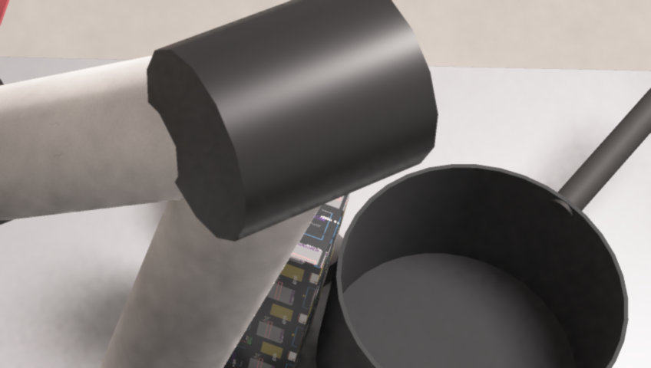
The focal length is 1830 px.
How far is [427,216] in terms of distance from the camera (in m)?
1.322

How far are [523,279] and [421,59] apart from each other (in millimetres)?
673

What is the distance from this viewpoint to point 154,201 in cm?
78.2

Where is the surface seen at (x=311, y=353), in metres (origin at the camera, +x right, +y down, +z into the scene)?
(-0.010, 0.122, 1.309)

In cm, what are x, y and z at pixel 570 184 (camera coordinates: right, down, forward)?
(17.2, 0.0, 128.3)

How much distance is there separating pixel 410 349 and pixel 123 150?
0.600 meters

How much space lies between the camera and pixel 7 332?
4.206ft

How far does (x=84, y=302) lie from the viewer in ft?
4.279

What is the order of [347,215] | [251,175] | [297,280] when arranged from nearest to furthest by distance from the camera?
[251,175] → [297,280] → [347,215]

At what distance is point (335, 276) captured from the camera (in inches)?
48.19

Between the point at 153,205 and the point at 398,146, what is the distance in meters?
0.662

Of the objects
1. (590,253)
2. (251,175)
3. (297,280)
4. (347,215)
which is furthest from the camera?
(347,215)

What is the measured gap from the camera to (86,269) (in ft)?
4.329

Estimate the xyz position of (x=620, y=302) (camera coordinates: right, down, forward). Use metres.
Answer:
(0.201, 0.081, 1.243)

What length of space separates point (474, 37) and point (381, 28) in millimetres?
1771

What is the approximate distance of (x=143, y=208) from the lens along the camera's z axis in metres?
1.355

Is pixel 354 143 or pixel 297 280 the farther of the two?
pixel 297 280

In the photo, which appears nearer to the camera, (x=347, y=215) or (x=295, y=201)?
(x=295, y=201)

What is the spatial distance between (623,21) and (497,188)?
127.8 cm

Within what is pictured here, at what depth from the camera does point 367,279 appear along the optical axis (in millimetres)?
1345

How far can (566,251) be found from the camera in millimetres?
1305

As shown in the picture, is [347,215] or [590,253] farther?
[347,215]

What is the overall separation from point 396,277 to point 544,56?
1165mm
